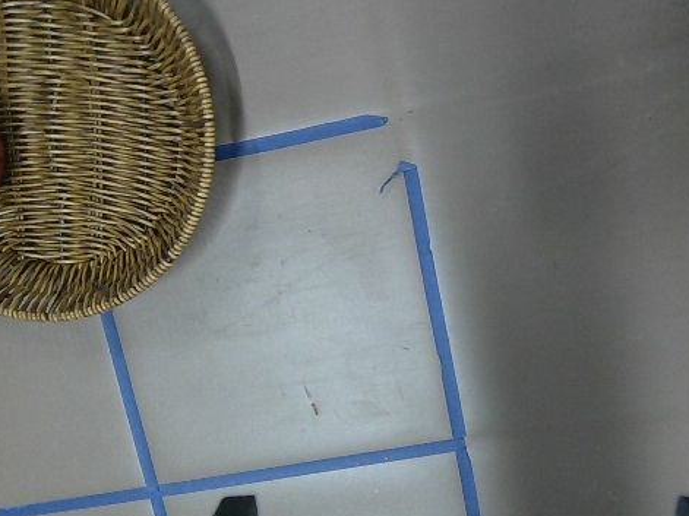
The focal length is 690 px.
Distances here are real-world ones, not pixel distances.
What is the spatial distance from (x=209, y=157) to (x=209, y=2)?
0.354ft

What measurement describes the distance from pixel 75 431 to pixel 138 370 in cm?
7.2

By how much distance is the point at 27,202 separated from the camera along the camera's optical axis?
497 millimetres

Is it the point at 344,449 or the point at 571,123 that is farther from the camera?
the point at 344,449

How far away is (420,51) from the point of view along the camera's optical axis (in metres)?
0.450

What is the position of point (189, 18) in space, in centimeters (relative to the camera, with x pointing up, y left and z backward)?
(15.8, 10.2, -47.0)

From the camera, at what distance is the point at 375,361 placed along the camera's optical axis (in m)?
0.487

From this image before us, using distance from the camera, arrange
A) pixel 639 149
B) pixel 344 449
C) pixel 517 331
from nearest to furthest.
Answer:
pixel 639 149 → pixel 517 331 → pixel 344 449

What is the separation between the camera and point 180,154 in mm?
473

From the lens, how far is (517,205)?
456 mm

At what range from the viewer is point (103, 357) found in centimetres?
51.5

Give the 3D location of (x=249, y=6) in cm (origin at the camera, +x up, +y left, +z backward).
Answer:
(16.4, 6.1, -46.3)

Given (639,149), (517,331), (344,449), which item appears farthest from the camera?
(344,449)

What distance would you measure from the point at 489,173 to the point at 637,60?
11.7 centimetres

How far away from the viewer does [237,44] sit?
468mm

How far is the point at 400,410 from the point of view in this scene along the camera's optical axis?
1.604 feet

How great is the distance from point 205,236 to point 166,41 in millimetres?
129

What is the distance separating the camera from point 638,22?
42.7 cm

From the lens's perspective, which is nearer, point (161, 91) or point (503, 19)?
point (503, 19)

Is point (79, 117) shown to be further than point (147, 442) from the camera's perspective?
No

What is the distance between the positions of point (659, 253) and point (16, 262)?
0.444m

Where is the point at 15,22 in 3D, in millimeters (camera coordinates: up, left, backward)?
(155, 217, -480)

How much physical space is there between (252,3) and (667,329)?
356 millimetres
